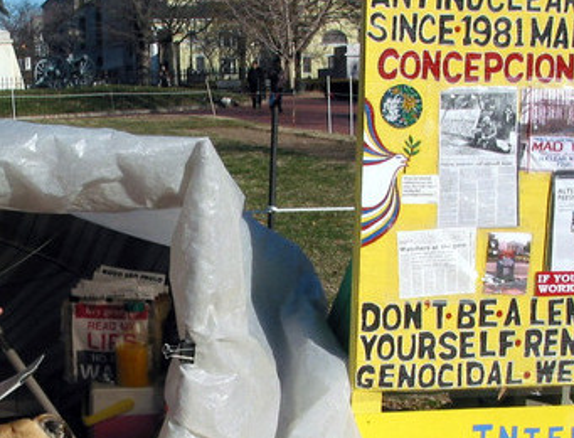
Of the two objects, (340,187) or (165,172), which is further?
(340,187)

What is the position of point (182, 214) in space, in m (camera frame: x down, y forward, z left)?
(-0.01, 3.49, 0.35)

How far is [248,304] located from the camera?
3.59 m

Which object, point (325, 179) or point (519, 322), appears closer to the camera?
point (519, 322)

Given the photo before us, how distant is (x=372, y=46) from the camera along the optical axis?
3.94 meters

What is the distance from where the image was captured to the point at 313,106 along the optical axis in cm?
3345

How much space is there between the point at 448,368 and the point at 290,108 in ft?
91.6

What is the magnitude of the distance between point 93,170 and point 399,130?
1194 mm

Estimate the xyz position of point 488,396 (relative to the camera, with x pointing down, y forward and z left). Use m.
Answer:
(0.92, 5.44, -1.04)

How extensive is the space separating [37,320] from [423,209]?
2.06m

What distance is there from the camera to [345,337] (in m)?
4.27

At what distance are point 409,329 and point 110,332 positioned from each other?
1363 mm

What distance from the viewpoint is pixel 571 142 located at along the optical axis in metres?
4.18

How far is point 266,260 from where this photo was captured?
4.51 m

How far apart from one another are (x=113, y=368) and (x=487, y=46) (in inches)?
81.2

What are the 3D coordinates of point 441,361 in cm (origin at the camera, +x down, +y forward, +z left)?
(56, 413, -60)

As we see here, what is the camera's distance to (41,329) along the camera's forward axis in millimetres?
5015

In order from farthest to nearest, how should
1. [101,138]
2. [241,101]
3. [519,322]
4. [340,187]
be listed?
[241,101] > [340,187] > [519,322] > [101,138]

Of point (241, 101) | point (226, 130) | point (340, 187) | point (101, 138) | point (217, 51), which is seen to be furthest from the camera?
point (217, 51)

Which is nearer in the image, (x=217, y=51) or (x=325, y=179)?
(x=325, y=179)

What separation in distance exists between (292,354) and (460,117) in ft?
3.60

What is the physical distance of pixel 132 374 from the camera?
4.47m

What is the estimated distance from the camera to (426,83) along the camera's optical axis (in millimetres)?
4009
